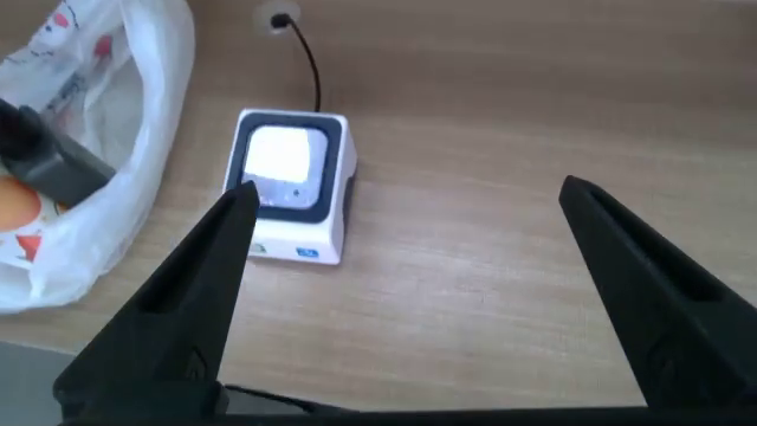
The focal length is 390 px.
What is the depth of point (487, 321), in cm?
32.7
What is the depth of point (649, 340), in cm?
8.3
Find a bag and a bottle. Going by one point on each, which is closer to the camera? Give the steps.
Bag: at (98, 72), depth ≈ 43.1 cm
Bottle: at (45, 160), depth ≈ 28.9 cm
Compare the depths: 28.9 < 43.1
Answer: bottle
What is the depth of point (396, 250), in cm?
35.5
